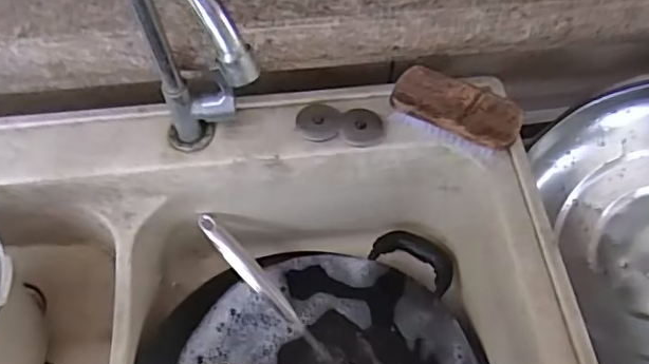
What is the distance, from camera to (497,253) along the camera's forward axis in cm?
59.0

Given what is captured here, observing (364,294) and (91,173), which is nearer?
(91,173)

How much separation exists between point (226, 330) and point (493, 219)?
1.028 ft

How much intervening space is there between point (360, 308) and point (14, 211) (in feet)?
1.273

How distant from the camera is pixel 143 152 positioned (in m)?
0.603

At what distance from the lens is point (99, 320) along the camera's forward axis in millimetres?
649

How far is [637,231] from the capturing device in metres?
0.620

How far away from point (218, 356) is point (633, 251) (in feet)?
1.500

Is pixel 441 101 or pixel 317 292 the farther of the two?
pixel 317 292

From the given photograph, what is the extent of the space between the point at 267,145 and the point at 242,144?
26mm

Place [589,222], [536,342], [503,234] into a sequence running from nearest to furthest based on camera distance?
[536,342], [503,234], [589,222]

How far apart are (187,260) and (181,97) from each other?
25.3 centimetres

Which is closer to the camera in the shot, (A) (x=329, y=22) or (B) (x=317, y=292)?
(A) (x=329, y=22)

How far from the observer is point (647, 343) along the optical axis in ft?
1.931

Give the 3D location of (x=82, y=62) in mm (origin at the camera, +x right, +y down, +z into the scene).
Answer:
(-220, -109, 542)

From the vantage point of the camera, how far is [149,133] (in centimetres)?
61.5

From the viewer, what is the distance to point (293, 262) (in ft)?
2.286

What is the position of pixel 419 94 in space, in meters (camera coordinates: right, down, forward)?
(0.097, -0.090, 0.609)

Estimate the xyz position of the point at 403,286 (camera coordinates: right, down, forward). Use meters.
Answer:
(0.091, 0.121, 0.682)

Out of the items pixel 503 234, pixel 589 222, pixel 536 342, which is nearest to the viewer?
pixel 536 342

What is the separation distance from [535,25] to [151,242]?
0.449 metres

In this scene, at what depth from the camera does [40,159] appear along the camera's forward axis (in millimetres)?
606

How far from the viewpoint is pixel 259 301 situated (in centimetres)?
67.6
